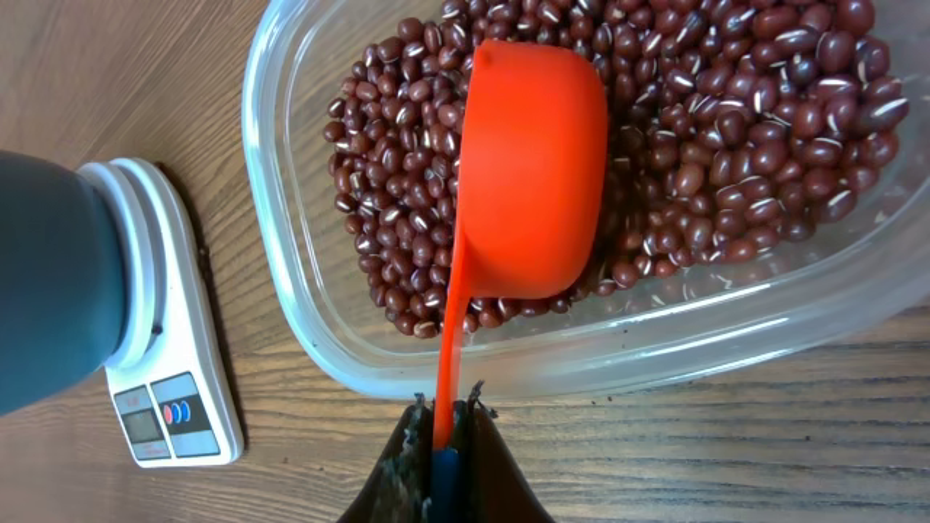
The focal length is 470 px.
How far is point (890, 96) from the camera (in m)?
0.085
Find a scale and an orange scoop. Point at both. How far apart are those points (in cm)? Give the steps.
Scale: pixel (166, 376), depth ≈ 30.9 cm
Orange scoop: pixel (534, 132), depth ≈ 9.8 cm
Difference across the image ≈ 23.4 cm
Depth difference = 30.9 − 9.8 = 21.1 cm
Distance = √(difference across the image² + depth difference²) = √(23.4² + 21.1²) = 31.5 cm
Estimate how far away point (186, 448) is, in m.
0.311
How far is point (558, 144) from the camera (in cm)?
9.8
